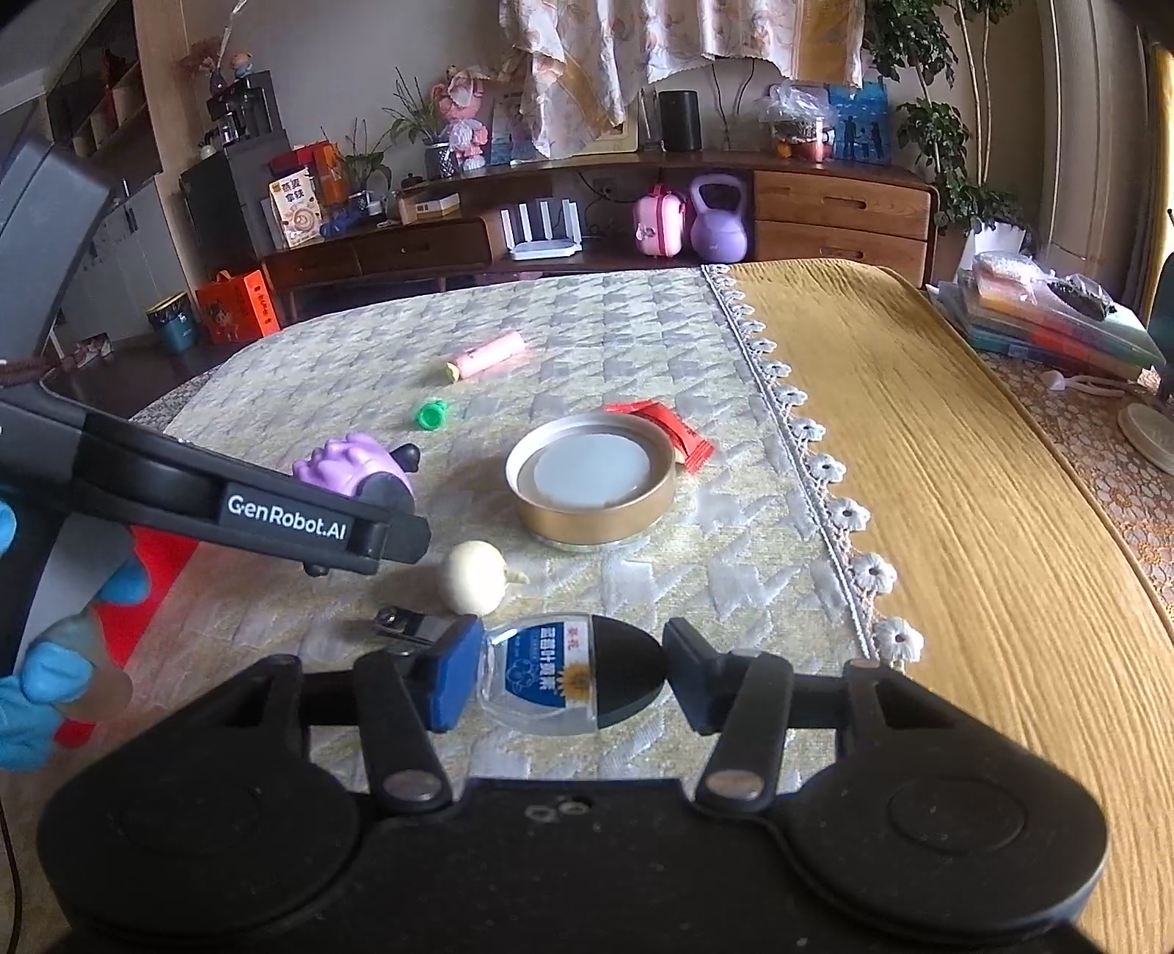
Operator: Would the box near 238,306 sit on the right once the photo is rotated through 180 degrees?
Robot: yes
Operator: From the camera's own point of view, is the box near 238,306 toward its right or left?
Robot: left
